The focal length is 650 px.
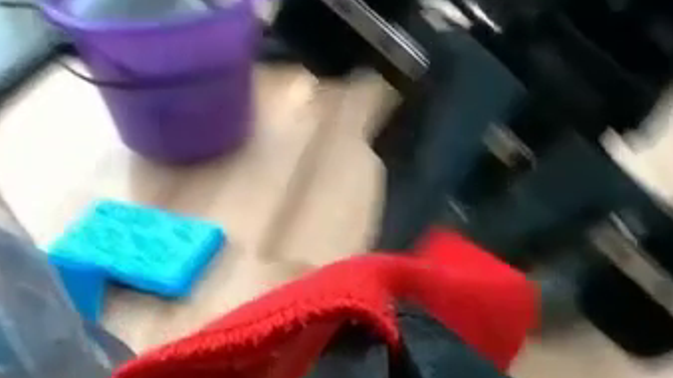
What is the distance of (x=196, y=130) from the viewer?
0.487 meters

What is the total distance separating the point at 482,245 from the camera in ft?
0.576

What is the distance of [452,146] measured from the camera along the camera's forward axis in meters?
0.175

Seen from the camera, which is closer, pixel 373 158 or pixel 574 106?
pixel 574 106

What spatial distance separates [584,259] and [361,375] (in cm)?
16.4

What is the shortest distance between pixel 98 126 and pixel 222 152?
14.4 centimetres

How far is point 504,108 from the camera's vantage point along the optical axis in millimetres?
183

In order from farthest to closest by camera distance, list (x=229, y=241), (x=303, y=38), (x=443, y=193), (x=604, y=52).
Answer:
(x=229, y=241) > (x=303, y=38) > (x=604, y=52) > (x=443, y=193)

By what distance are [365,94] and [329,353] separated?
1.773 feet

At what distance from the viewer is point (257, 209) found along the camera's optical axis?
0.477 m

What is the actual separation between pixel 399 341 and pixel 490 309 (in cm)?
4.7

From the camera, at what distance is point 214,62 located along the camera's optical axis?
45.1 centimetres

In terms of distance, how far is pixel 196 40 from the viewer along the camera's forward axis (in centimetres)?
43.3

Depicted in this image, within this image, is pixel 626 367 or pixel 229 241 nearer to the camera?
pixel 626 367

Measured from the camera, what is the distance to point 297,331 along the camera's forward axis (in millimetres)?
95

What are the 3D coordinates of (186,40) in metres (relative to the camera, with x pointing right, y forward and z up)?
(-0.100, 0.430, 0.098)

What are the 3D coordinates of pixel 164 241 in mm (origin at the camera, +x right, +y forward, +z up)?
(-114, 423, -35)
